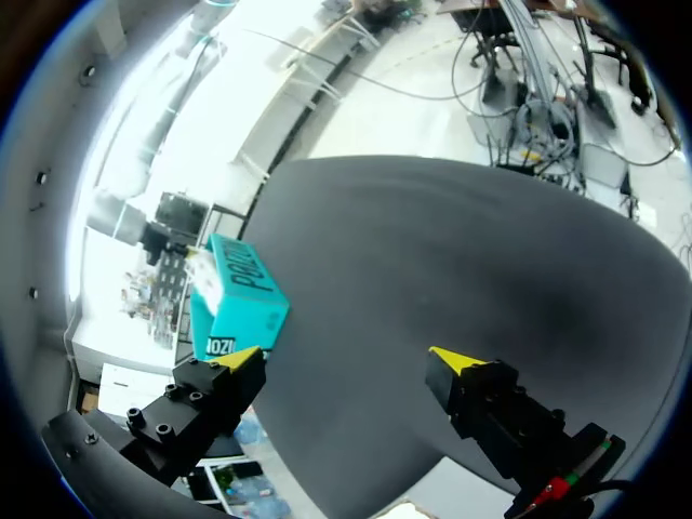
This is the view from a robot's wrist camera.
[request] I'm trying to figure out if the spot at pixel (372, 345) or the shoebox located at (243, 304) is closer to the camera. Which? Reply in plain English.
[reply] The spot at pixel (372, 345), by the look of it.
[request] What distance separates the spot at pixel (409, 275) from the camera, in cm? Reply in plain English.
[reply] Depth: 31.3 cm.
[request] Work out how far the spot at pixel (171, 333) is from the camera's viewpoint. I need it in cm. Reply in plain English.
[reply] The spot at pixel (171, 333) sits about 249.2 cm away.
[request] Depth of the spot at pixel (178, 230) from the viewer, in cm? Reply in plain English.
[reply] The camera is 205.6 cm from the spot at pixel (178, 230).
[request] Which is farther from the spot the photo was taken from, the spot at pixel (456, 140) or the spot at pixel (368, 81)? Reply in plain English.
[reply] I'd go with the spot at pixel (368, 81).
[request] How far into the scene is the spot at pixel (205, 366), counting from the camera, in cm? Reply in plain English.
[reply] Roughly 6.9 cm from the viewpoint.
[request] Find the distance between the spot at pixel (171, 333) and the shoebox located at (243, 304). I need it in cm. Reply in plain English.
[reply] ~327.1 cm
